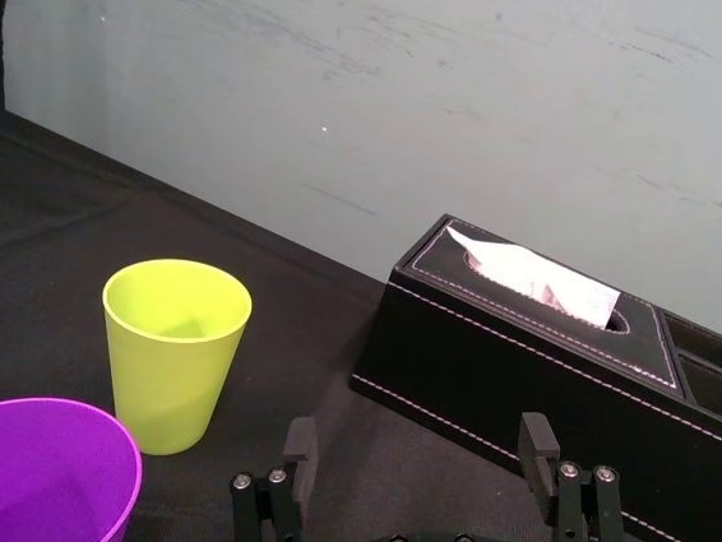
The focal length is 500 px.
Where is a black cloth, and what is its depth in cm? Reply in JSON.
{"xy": [65, 216], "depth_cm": 40.3}
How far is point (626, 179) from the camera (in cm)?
60.0
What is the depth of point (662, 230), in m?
0.607
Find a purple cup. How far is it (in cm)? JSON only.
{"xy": [56, 464], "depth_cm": 17.0}
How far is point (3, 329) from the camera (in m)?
0.286
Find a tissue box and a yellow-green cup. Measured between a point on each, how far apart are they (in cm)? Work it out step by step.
Tissue box: pixel (652, 395), depth: about 26.4 cm
Yellow-green cup: pixel (179, 313), depth: about 26.0 cm
Gap in the image plane: about 25.2 cm
Depth gap = 26.4 - 26.0 = 0.4 cm
Straight-line distance = sqrt(gap in the image plane^2 + depth gap^2) = sqrt(25.2^2 + 0.4^2) = 25.2 cm
